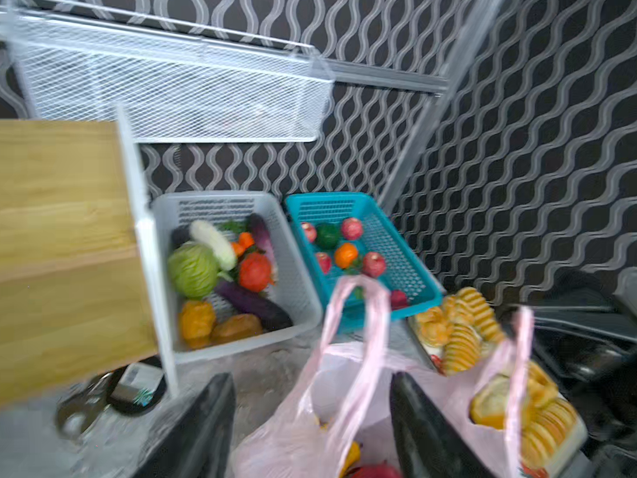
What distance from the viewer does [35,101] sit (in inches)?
11.87

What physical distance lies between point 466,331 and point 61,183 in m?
0.746

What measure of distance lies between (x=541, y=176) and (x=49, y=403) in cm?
94.3

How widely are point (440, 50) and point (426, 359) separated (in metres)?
0.677

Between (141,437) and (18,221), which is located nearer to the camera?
(18,221)

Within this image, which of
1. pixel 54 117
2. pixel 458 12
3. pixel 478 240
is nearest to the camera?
pixel 54 117

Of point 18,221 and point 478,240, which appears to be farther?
point 478,240

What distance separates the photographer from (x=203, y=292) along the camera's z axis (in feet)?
1.737

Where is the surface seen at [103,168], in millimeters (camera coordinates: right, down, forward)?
(-210, -65, 280)

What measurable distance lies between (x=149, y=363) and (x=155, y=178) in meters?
0.322

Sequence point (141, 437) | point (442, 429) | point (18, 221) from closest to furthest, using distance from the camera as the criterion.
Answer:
1. point (442, 429)
2. point (18, 221)
3. point (141, 437)

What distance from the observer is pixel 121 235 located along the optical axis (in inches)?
9.29

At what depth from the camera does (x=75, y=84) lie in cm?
30.7

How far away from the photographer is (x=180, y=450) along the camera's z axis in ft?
0.211

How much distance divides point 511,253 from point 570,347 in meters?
0.554

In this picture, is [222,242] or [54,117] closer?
[54,117]

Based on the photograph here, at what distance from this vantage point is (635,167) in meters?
0.503

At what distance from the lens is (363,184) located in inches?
35.94

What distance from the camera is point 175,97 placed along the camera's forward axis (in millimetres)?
366

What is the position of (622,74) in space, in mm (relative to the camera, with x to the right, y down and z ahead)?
(521, -263, 496)

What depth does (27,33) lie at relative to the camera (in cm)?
27.0

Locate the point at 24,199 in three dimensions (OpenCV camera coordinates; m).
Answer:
(-0.238, -0.030, 0.231)

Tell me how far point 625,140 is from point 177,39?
0.752m
